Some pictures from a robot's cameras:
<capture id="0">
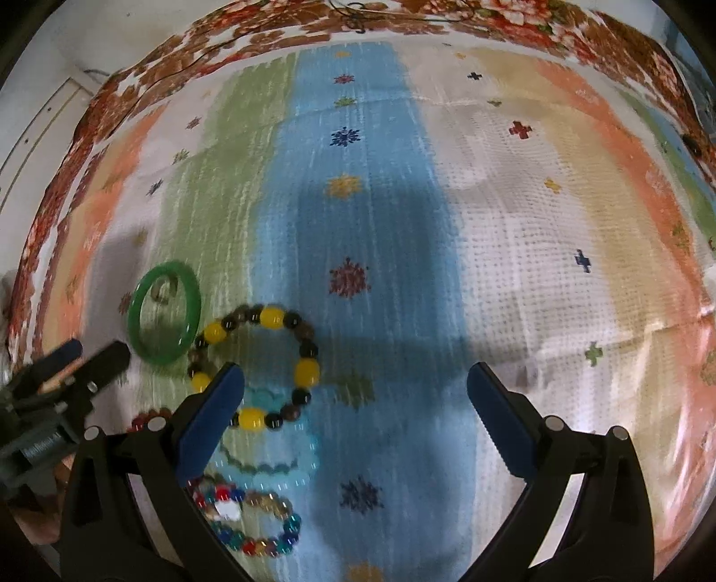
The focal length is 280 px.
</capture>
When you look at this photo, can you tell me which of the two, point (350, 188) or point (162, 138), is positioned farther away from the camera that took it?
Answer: point (162, 138)
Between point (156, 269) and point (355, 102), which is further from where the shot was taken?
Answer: point (355, 102)
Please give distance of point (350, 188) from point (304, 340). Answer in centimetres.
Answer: approximately 9.8 cm
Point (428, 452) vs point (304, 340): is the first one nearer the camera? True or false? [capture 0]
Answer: true
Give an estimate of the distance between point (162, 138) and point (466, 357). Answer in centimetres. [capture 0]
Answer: approximately 40.5 cm
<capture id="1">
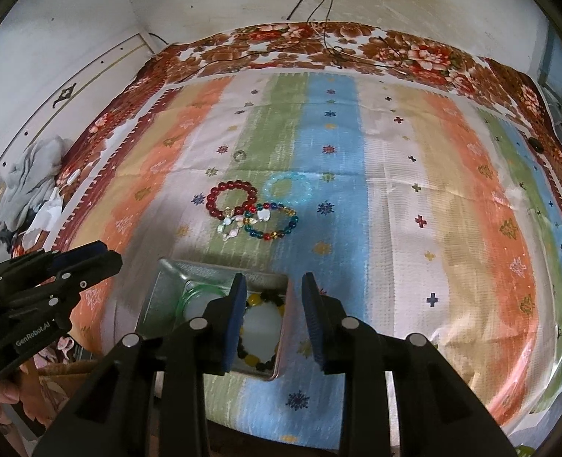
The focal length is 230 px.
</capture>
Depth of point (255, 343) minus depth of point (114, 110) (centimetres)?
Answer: approximately -38.5 cm
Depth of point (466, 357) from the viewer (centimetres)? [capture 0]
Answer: approximately 12.8 cm
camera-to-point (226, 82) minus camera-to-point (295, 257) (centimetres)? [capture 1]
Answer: approximately 28.3 cm
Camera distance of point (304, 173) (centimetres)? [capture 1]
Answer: approximately 34.2 cm
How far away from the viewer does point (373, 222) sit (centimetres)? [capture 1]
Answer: approximately 28.6 cm
